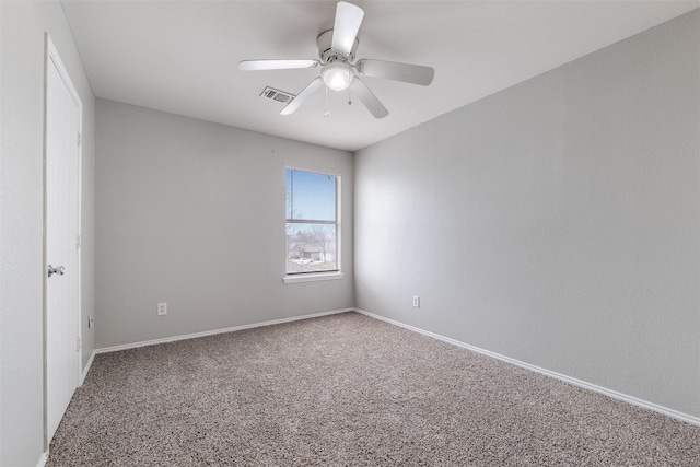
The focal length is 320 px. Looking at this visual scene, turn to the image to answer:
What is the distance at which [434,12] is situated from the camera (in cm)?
187

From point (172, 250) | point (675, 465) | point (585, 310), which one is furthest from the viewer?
point (172, 250)

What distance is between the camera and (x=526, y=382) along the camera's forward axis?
2.41 metres

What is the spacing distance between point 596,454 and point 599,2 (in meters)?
2.44

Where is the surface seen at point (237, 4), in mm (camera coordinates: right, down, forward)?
(-641, -1306, 1817)

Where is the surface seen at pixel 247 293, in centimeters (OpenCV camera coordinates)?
(-122, 72, 381)

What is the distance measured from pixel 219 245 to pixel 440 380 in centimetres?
267

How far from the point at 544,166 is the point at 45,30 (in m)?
3.23

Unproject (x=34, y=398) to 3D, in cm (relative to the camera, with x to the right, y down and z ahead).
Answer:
(-140, 73, 141)

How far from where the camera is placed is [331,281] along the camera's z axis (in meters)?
4.50

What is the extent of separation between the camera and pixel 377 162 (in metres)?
4.31

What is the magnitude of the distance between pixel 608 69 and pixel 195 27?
278 centimetres

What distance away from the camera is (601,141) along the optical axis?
7.36ft

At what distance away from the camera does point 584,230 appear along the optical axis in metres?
2.32

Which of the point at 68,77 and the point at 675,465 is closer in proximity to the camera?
the point at 675,465

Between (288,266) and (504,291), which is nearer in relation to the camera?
(504,291)

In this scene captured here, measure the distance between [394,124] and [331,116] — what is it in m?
0.75

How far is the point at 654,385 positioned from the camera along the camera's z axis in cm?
201

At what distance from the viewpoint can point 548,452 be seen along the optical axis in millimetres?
1617

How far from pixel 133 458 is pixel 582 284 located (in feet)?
9.72

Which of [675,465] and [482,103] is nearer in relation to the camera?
[675,465]

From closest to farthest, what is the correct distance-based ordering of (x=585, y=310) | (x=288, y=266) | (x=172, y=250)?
(x=585, y=310), (x=172, y=250), (x=288, y=266)

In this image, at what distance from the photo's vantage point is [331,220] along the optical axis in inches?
182
